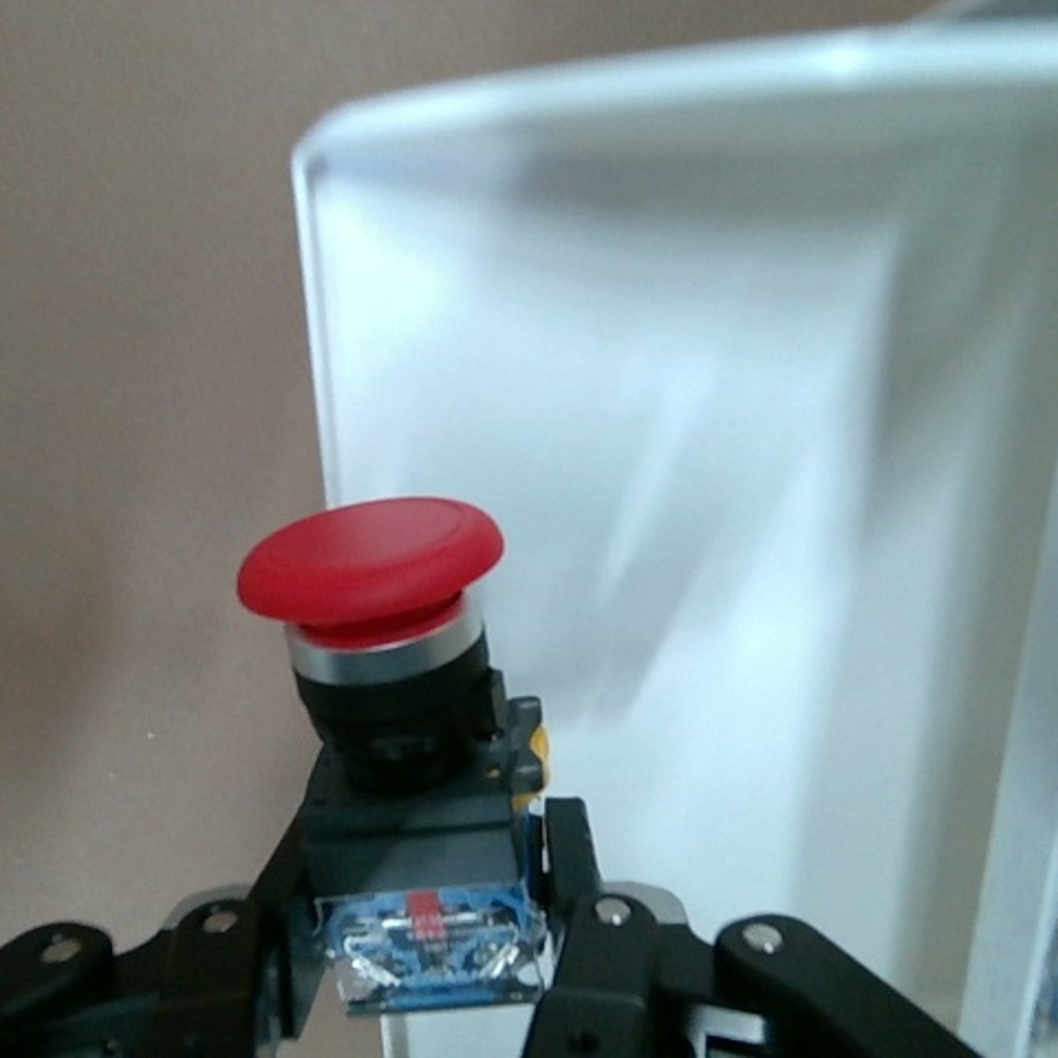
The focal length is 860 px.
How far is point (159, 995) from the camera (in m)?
0.10
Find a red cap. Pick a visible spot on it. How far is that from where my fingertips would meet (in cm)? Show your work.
Where the fingertips would meet: at (440, 843), depth ≈ 16.4 cm
Red cap: at (366, 574), depth ≈ 11.9 cm
Forward = object depth - fingertip depth = 11.9 - 16.4 = -4.5 cm
Right of the fingertips ≈ -0.7 cm
Down from the fingertips ≈ -5.4 cm
Distance = √(forward² + right² + down²) = √((-4.5)² + (-0.7)² + (-5.4)²) = 7.1 cm
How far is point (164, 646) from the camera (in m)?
0.33
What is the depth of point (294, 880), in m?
0.13
